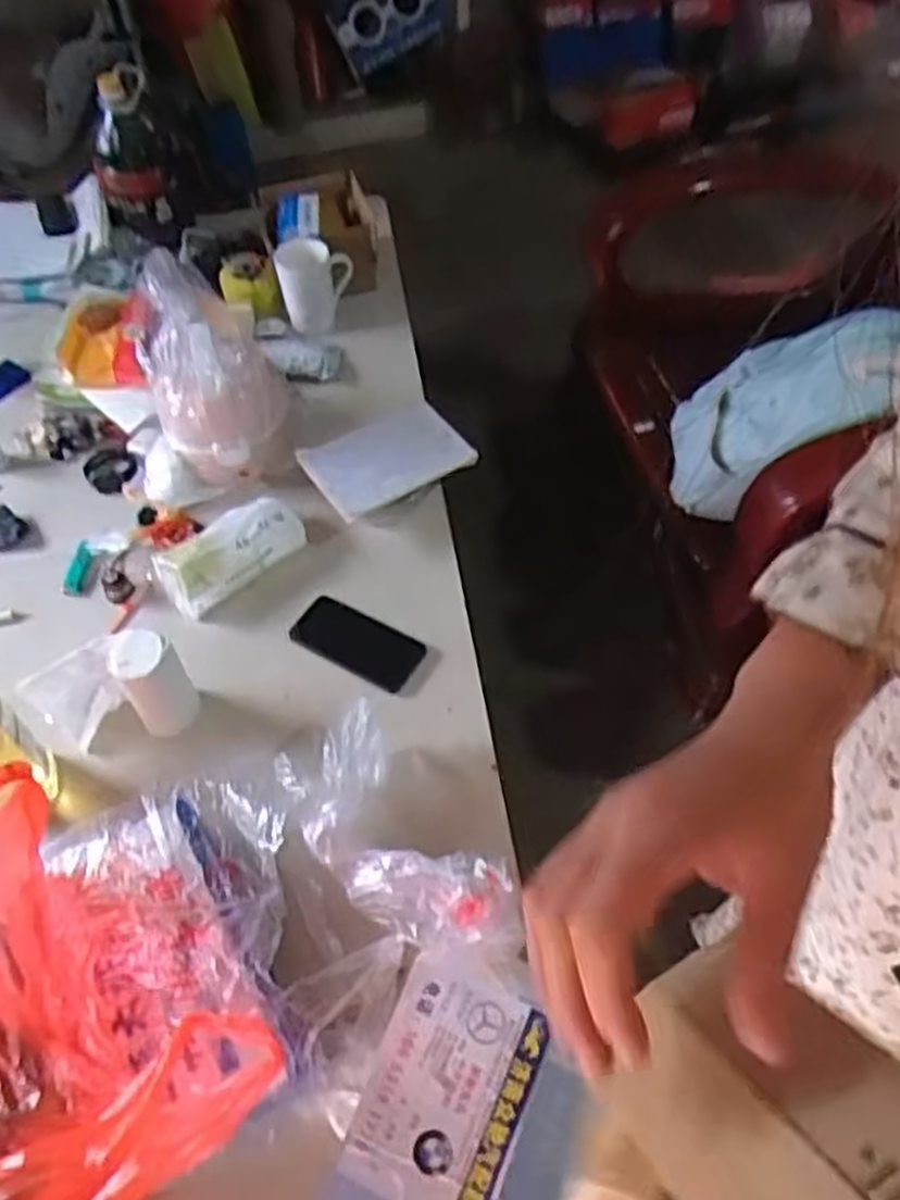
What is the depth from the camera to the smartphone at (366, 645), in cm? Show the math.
Edge pixels: (301, 615), (415, 672)
Physical span across the line of sight ≈ 15.0 cm
Span in pixels = √((415 − 301)² + (672 − 615)²) = 127 px
Focal length ≈ 870 px
Depth = focal length × physical span / span in pixels = 870 × 15.0 / 127 = 102.8 cm
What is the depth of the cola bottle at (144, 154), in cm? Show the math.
Edge pixels: (114, 66), (174, 247)
Physical span across the line of sight ≈ 27.3 cm
Span in pixels = √((174 − 114)² + (247 − 66)²) = 191 px
Depth = focal length × physical span / span in pixels = 870 × 27.3 / 191 = 124.4 cm
